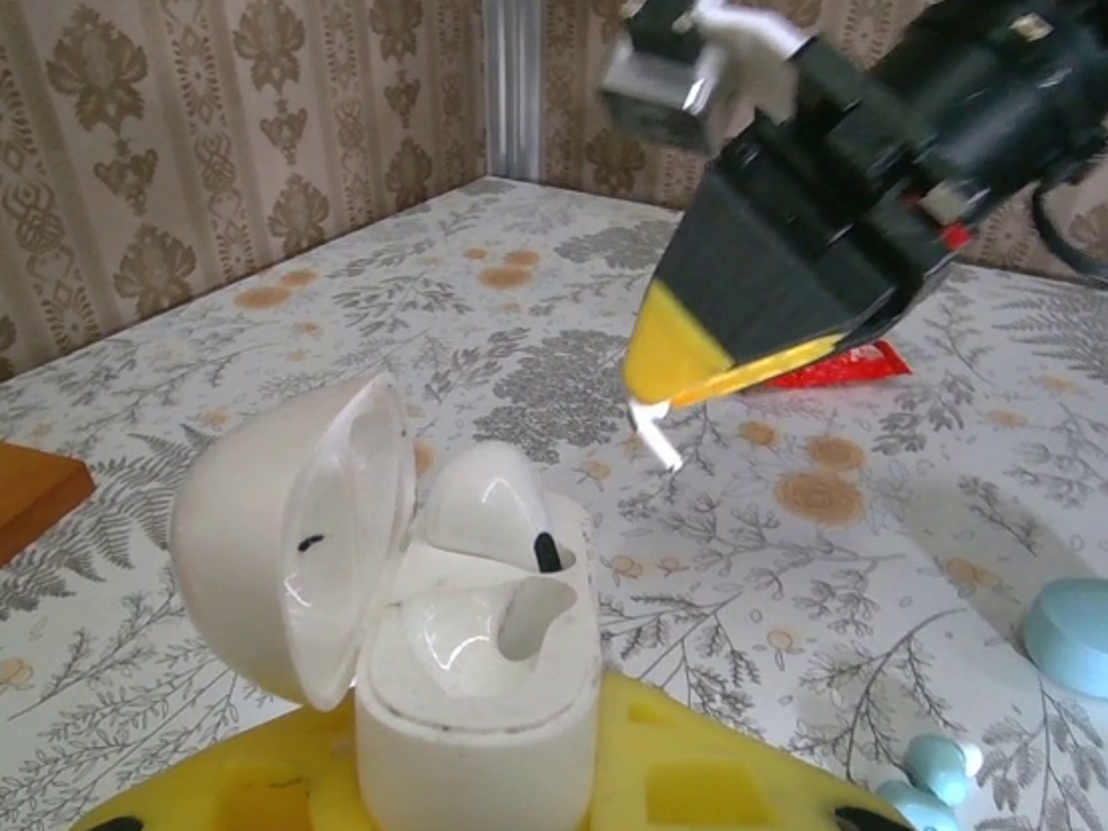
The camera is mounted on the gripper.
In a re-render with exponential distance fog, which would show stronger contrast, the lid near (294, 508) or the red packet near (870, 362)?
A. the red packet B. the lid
B
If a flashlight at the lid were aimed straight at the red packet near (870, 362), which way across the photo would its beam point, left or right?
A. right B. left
A
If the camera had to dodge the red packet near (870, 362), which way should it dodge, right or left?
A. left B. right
A
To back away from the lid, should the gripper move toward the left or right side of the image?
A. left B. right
B
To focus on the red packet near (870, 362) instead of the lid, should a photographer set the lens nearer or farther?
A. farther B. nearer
A
